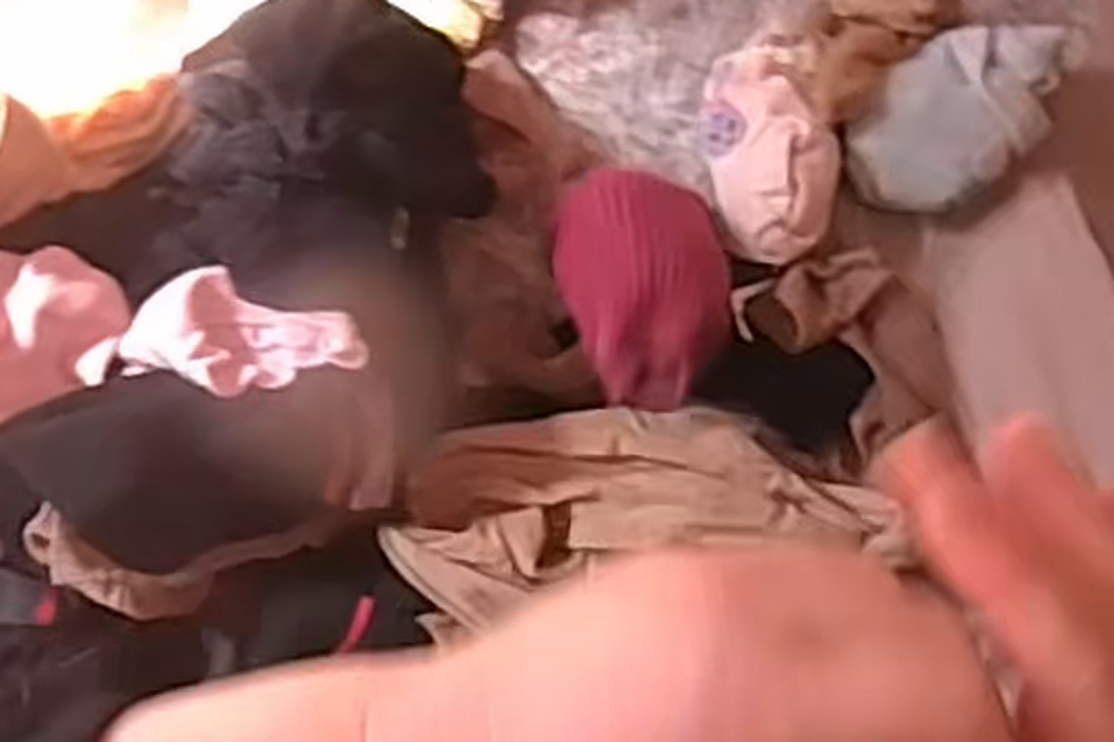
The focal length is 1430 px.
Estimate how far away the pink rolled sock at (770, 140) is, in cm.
53.4
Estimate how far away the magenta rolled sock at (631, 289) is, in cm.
49.8
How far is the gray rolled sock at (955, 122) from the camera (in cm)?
53.7
